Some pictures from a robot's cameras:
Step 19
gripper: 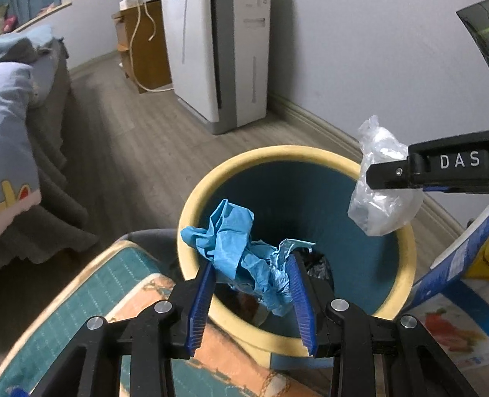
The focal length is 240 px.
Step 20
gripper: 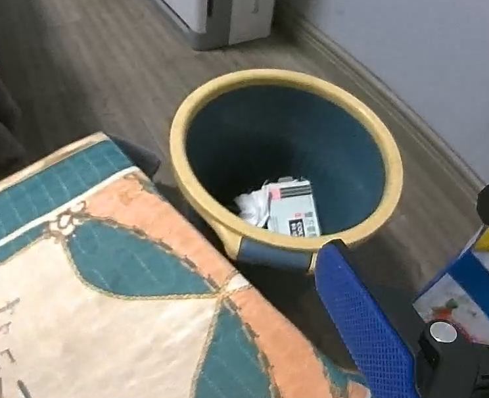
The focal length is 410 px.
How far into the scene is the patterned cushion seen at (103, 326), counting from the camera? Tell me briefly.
Estimated at 0.315 meters.
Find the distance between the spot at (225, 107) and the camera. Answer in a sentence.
The depth is 0.492 meters.
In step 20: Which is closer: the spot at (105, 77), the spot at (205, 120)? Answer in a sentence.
The spot at (205, 120) sits closer.
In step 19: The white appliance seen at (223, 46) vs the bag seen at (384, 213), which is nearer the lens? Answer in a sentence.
It looks like the bag is nearer.
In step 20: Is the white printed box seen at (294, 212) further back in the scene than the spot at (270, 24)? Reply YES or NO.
NO
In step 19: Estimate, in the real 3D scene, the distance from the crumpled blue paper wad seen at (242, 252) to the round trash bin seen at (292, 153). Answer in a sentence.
The distance is about 0.225 meters.
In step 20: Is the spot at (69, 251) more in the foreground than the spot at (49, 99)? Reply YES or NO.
YES
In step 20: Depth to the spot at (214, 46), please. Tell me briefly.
0.975 meters or so.
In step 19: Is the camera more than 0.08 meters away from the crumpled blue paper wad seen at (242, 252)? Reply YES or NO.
YES
